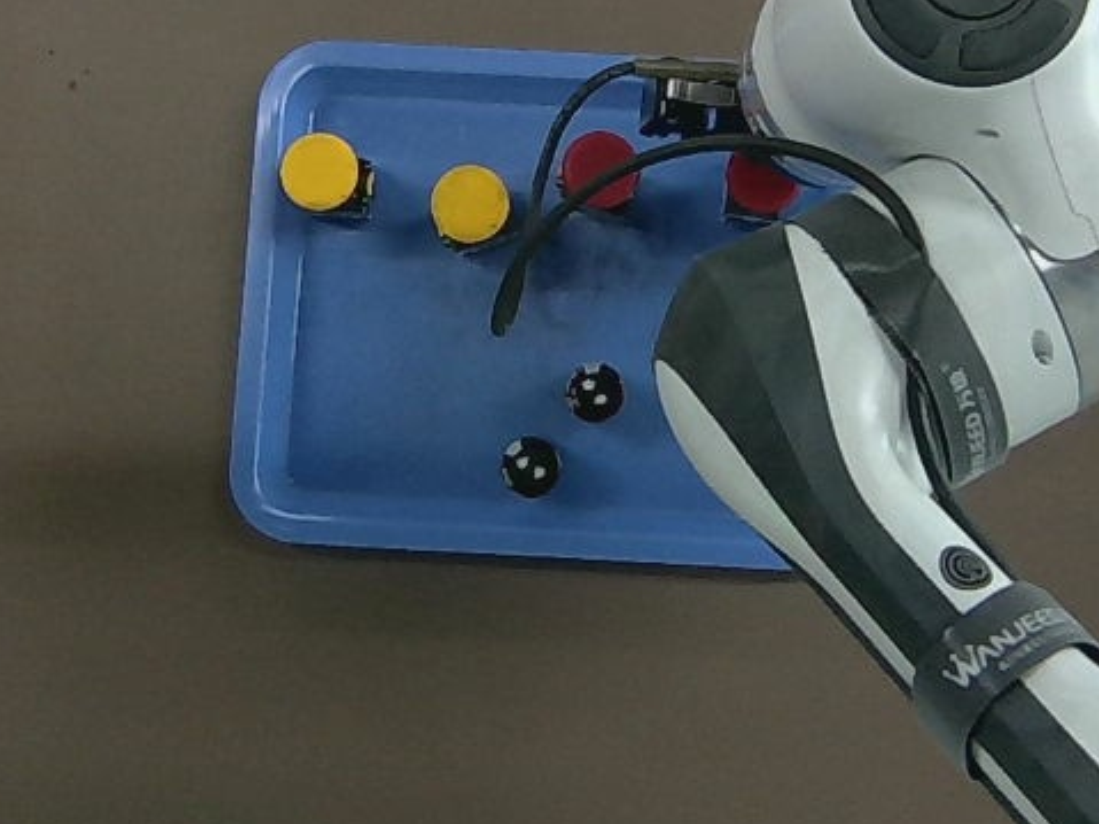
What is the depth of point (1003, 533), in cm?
84.1
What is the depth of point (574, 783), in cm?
82.1
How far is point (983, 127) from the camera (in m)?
0.449
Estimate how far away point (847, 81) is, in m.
0.467
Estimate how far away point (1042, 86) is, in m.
0.441
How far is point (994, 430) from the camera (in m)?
0.474
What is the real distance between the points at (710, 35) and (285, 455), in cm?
32.0
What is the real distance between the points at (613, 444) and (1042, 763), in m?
0.460
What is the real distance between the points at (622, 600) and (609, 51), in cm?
29.7
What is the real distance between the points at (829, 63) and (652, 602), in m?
0.447
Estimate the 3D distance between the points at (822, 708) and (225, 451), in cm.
34.3
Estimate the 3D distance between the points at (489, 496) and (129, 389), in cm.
20.3
